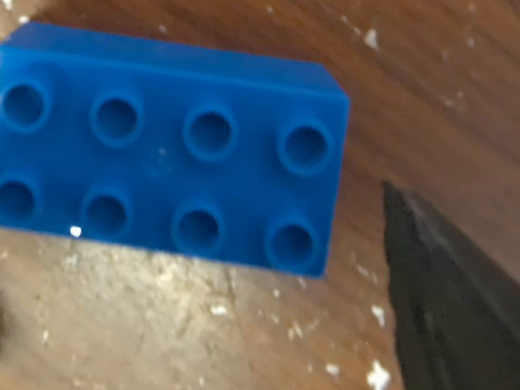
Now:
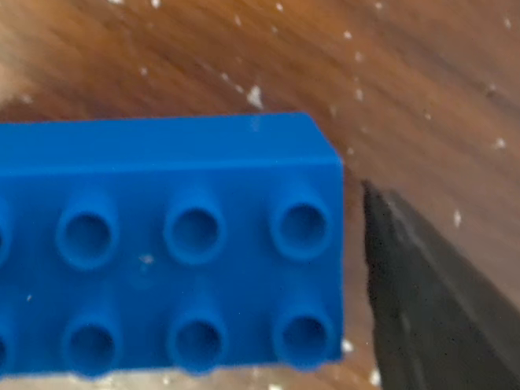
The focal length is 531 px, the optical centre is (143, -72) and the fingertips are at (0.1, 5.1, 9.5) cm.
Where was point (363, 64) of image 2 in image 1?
[476, 14]
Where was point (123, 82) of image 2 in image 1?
[250, 18]
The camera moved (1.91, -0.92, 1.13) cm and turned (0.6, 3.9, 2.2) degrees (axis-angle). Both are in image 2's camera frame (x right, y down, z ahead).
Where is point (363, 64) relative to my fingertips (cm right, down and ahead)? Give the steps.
Same point in image 1: (476, 14)
Lens distortion: small
Corrected for the turn = (476, 14) rotated by (-0.6, -3.9, -2.2) degrees = (431, 5)
Disparity in x = 431 - 363 = 68 px
Pixels from centre = 431 - 143 = 288 px
Depth = (focal length × move right - pixels from centre × move ahead) / disparity = (531 × 1.91 - 288 × 1.13) / 68 = (1014.21 - 325.44) / 68 = 688.77 / 68 = 10.1 cm
Right of the camera ≈ 4.2 cm
Down from the camera ≈ 2.4 cm
Offset = (right, down, depth) - fingertips = (4.2, 2.4, 10.1) - (0.1, 5.1, 9.5) = (4.1, -2.7, 0.6) cm
If I closed now, would that point be between the fingertips? no
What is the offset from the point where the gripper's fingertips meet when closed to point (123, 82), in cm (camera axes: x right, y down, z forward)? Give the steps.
Same point in image 1: (250, 18)
Lens distortion: small
Corrected for the turn = (250, 18) rotated by (-0.6, -3.9, -2.2) degrees = (216, 19)
Disparity in x = 216 - 123 = 93 px
Pixels from centre = 216 - 143 = 73 px
Depth = (focal length × move right - pixels from centre × move ahead) / disparity = (531 × 1.91 - 73 × 1.13) / 93 = (1014.21 - 82.49) / 93 = 931.72 / 93 = 10.0 cm
Right of the camera ≈ -0.4 cm
Down from the camera ≈ 2.7 cm
Offset = (right, down, depth) - fingertips = (-0.4, 2.7, 10.0) - (0.1, 5.1, 9.5) = (-0.5, -2.4, 0.5) cm
If I closed now, would that point be between the fingertips? no
